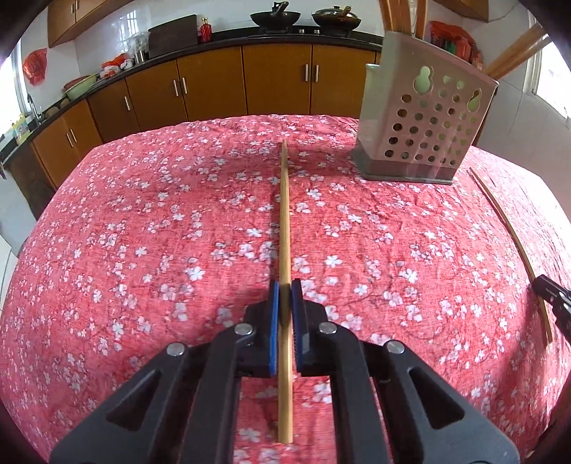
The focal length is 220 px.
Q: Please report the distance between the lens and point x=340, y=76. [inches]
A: 39.6 inches
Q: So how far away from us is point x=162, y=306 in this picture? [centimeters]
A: 12.1 centimeters
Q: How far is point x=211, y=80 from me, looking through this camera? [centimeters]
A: 98.0 centimeters
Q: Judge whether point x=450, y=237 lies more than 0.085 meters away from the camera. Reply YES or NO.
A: YES
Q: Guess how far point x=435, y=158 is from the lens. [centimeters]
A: 17.9 centimeters
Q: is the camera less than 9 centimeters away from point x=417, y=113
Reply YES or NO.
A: NO
